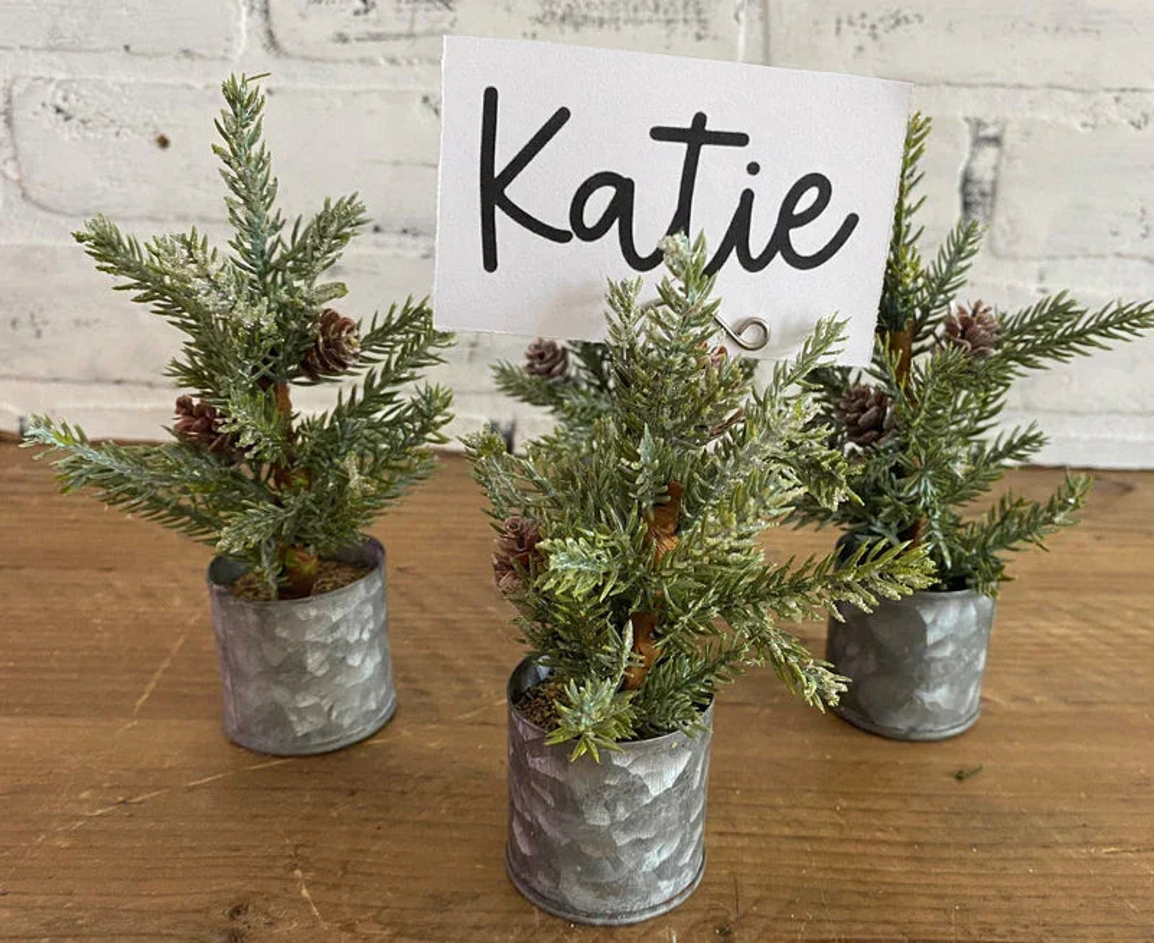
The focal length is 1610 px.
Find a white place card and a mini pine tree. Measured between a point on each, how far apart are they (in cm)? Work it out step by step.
White place card: at (655, 175), depth ≈ 31.5 cm
Mini pine tree: at (256, 371), depth ≈ 34.6 cm
Offset in the image plane ≈ 9.2 cm
Depth offset = 34.6 − 31.5 = 3.1 cm
Distance = √(offset in the image plane² + depth offset²) = √(9.2² + 3.1²) = 9.7 cm
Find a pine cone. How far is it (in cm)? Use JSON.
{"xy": [515, 552], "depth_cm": 31.2}
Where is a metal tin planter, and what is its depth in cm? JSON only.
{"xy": [605, 821], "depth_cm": 31.0}
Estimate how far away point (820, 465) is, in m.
0.313
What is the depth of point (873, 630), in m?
0.379
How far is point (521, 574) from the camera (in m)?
0.312
